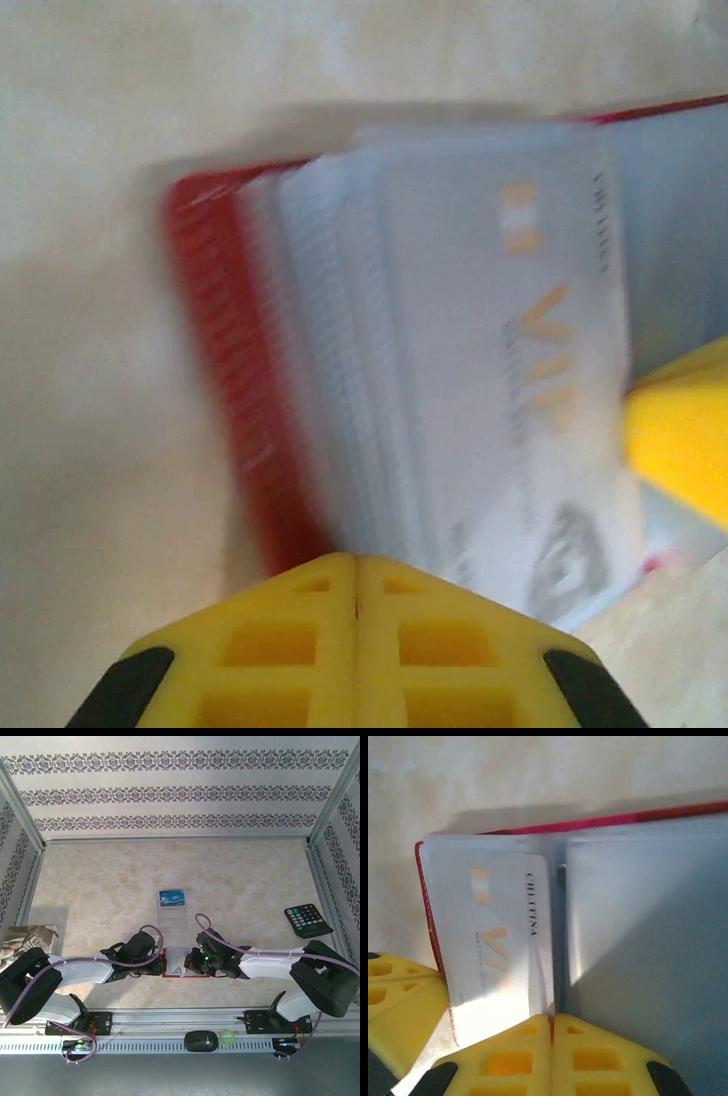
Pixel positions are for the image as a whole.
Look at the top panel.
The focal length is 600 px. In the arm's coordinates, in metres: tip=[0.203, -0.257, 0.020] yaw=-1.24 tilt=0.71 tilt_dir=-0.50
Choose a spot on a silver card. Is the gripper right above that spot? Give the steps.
Silver card: pixel (514, 395)
Going straight down, the gripper lands at: (330, 571)
Gap right in the image: about 0.027 m
Gap up in the image: about 0.030 m
Image right, in the arm's axes = (cos(yaw), sin(yaw)) = (cos(-1.24), sin(-1.24)) = (0.325, -0.946)
Image up, in the arm's axes = (-sin(yaw), cos(yaw)) = (0.946, 0.325)
Move = gap right * image right + gap up * image up = 0.027 * (0.325, -0.946) + 0.030 * (0.946, 0.325) = (0.037, -0.016) m
Target = tip + move = (0.203, -0.257) + (0.037, -0.016) = (0.240, -0.273) m
Distance to move = sqrt(0.037^2 + (-0.016)^2) = 0.040 m
Lined up (within 0.02 m)? 0.040 >= 0.02, so no
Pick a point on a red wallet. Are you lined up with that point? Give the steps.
Red wallet: pixel (218, 336)
Going straight down, the gripper lands at: (330, 571)
Gap right in the image: about -0.021 m
Gap up in the image: about 0.039 m
Image right, in the arm's axes = (cos(yaw), sin(yaw)) = (cos(-1.24), sin(-1.24)) = (0.325, -0.946)
Image up, in the arm's axes = (-sin(yaw), cos(yaw)) = (0.946, 0.325)
Move = gap right * image right + gap up * image up = -0.021 * (0.325, -0.946) + 0.039 * (0.946, 0.325) = (0.030, 0.033) m
Target = tip + move = (0.203, -0.257) + (0.030, 0.033) = (0.233, -0.224) m
Distance to move = sqrt(0.030^2 + 0.033^2) = 0.045 m
Lined up (within 0.02 m)? 0.045 >= 0.02, so no
